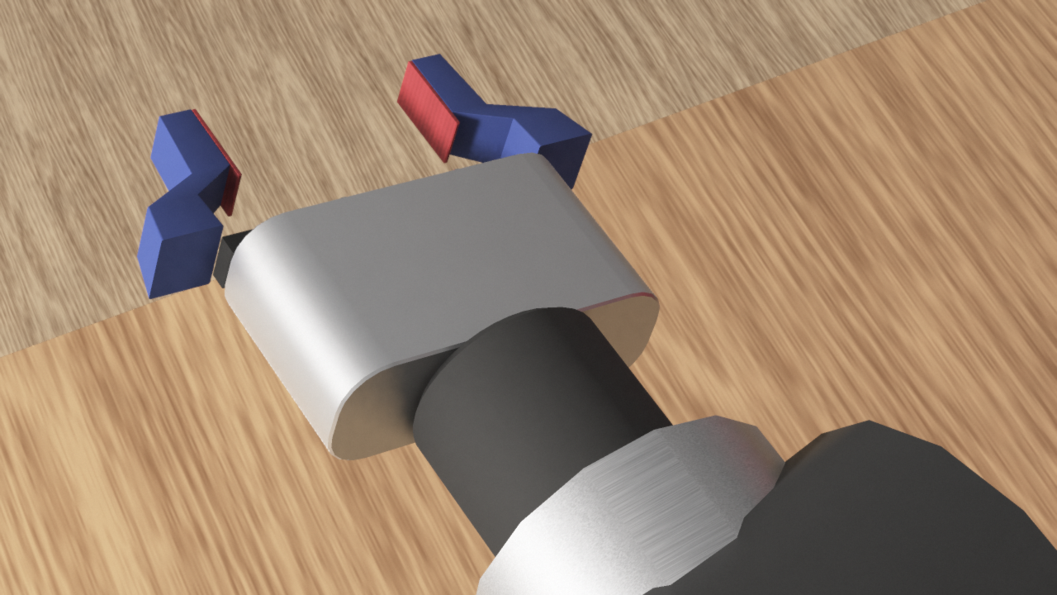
1. Depth check: is pixel x=670, y=398 in front of pixel x=321, y=109 from the camera's point of view?
Options: Yes | No
Yes
2. From where this photo was taken, how far away is pixel x=175, y=254?
Options: 0.698 metres | 0.093 metres | 0.356 metres | 0.182 metres
0.698 metres
3. Tell me how far into the scene pixel x=784, y=506 sits, measured from the camera.
Options: 0.302 metres | 1.309 metres | 0.629 metres | 2.725 metres
0.629 metres
4. How far does the camera sit from pixel x=459, y=516?
Options: 0.748 metres | 1.688 metres | 2.535 metres | 1.124 metres
1.124 metres
5. Pixel x=630, y=279: more than 2 metres from the lens or not?
Options: No | Yes
No
6. Looking at this photo, what's the depth of pixel x=503, y=183?
Options: 1.091 metres | 0.726 metres | 2.467 metres | 1.641 metres
0.726 metres
7. How far apart, point to point, are pixel x=670, y=398 and pixel x=630, y=279?
Options: 0.445 metres | 0.697 metres
0.445 metres
8. How far off is pixel x=459, y=516 from pixel x=784, y=506?
Options: 0.340 metres | 0.229 metres | 0.504 metres | 0.747 metres
0.504 metres
